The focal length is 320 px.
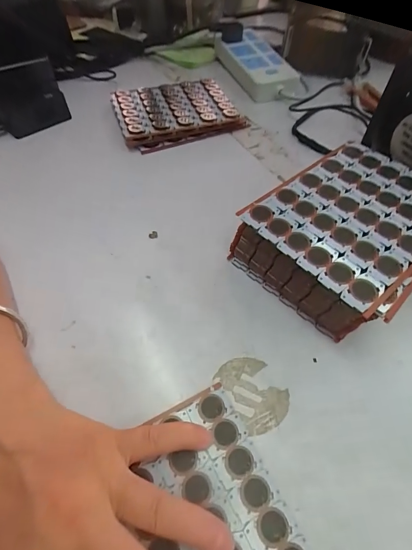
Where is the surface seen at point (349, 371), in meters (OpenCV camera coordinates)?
(0.106, 0.071, 0.235)

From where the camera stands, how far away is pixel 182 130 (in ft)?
1.262

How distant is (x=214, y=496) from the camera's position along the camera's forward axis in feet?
0.625

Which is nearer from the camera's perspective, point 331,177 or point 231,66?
point 331,177

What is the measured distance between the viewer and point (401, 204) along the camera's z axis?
0.826 ft

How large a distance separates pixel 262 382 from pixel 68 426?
12.9 cm

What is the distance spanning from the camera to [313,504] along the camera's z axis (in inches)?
7.50

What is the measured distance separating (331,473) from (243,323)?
0.381 feet

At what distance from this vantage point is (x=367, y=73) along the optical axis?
1.625 feet

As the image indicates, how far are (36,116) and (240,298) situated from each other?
33.7cm

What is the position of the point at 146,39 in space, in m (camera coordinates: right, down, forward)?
(-0.099, -0.388, 0.524)

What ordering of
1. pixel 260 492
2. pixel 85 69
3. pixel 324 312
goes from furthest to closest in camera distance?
pixel 85 69, pixel 324 312, pixel 260 492

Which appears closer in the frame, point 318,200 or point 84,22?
point 318,200

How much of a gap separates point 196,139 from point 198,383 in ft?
0.975

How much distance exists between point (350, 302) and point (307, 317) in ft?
0.201

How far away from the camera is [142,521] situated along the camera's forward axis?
0.162 meters

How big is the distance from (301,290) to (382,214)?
8.5 cm

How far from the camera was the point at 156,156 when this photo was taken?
1.242 feet

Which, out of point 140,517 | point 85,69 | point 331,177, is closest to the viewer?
point 140,517

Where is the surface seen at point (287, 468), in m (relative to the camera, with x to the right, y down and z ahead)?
(0.051, 0.121, 0.200)

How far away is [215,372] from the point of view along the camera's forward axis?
0.772 feet

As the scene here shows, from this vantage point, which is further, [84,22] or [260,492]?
[84,22]

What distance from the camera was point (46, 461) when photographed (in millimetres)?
160
